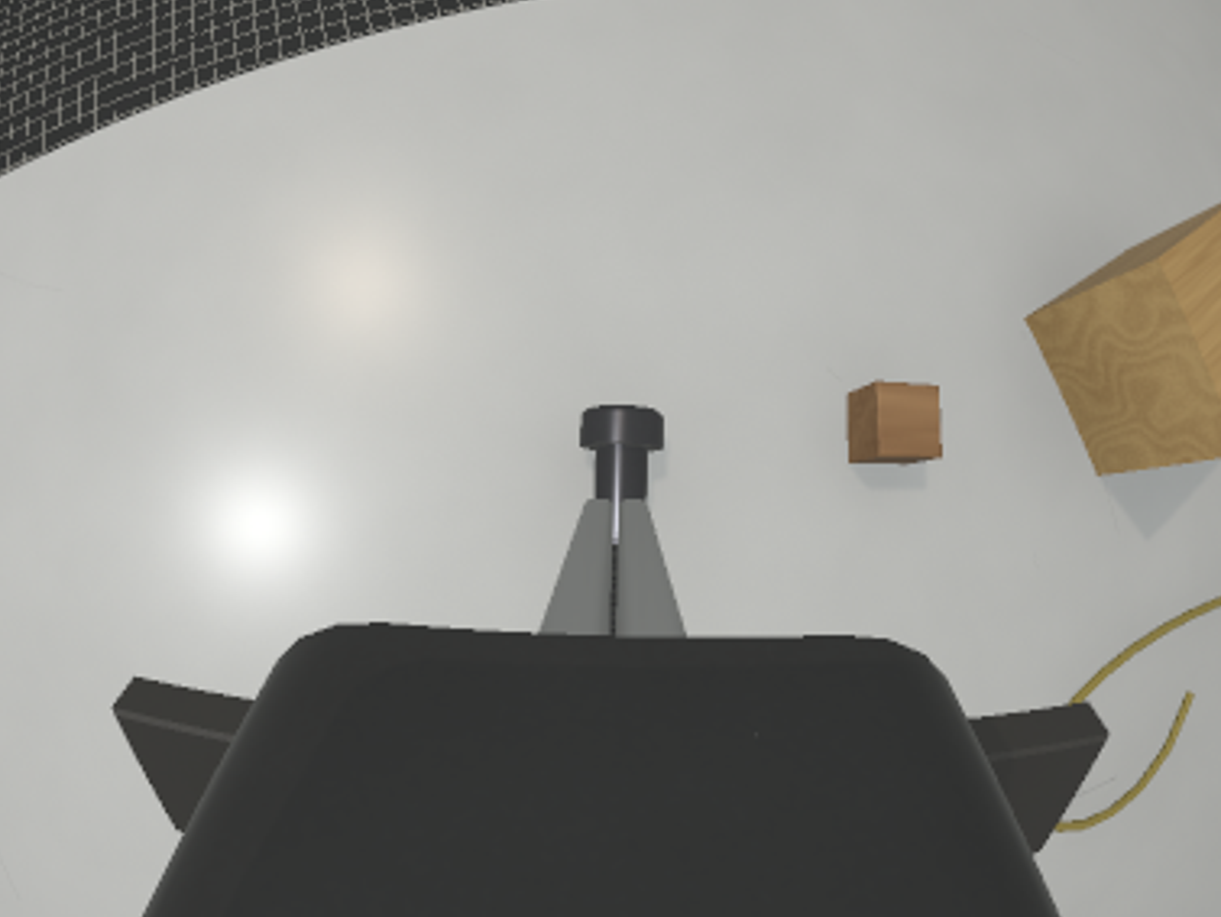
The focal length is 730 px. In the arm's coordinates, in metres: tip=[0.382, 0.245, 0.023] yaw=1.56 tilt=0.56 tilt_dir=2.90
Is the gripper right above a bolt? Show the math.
Bolt: at (620, 458)
Spot straight below the gripper: (585, 517)
Gap right in the picture ≈ 0.006 m
Gap up in the picture ≈ 0.012 m
Picture right, in the arm's axes = (cos(yaw), sin(yaw)) = (cos(1.56), sin(1.56)) = (0.011, 1.000)
Picture up, in the arm's axes = (-sin(yaw), cos(yaw)) = (-1.000, 0.011)
Move = gap right · picture right + gap up · picture up = 0.006 · (0.011, 1.000) + 0.012 · (-1.000, 0.011) = (-0.012, 0.006) m
Target = tip + move = (0.382, 0.245) + (-0.012, 0.006) = (0.370, 0.251) m
Distance to move = √((-0.012)² + 0.006²) = 0.013 m
Lined up (within 0.02 m)? 0.013 < 0.02, so yes
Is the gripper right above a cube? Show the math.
Cube: at (895, 422)
Spot straight below the gripper: (585, 517)
Gap right in the picture ≈ 0.070 m
Gap up in the picture ≈ 0.023 m
Picture right, in the arm's axes = (cos(yaw), sin(yaw)) = (cos(1.56), sin(1.56)) = (0.011, 1.000)
Picture up, in the arm's axes = (-sin(yaw), cos(yaw)) = (-1.000, 0.011)
Move = gap right · picture right + gap up · picture up = 0.070 · (0.011, 1.000) + 0.023 · (-1.000, 0.011) = (-0.022, 0.070) m
Target = tip + move = (0.382, 0.245) + (-0.022, 0.070) = (0.360, 0.315) m
Distance to move = √((-0.022)² + 0.070²) = 0.073 m
Lined up (within 0.02 m)? 0.073 ≥ 0.02, so no
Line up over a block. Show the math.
Block: at (1177, 341)
Spot straight below the gripper: (585, 517)
Gap right in the picture ≈ 0.140 m
Gap up in the picture ≈ 0.041 m
Picture right, in the arm's axes = (cos(yaw), sin(yaw)) = (cos(1.56), sin(1.56)) = (0.011, 1.000)
Picture up, in the arm's axes = (-sin(yaw), cos(yaw)) = (-1.000, 0.011)
Move = gap right · picture right + gap up · picture up = 0.140 · (0.011, 1.000) + 0.041 · (-1.000, 0.011) = (-0.039, 0.140) m
Target = tip + move = (0.382, 0.245) + (-0.039, 0.140) = (0.343, 0.385) m
Distance to move = √((-0.039)² + 0.140²) = 0.145 m
Lined up before the move (within 0.02 m)? 0.145 ≥ 0.02, so no
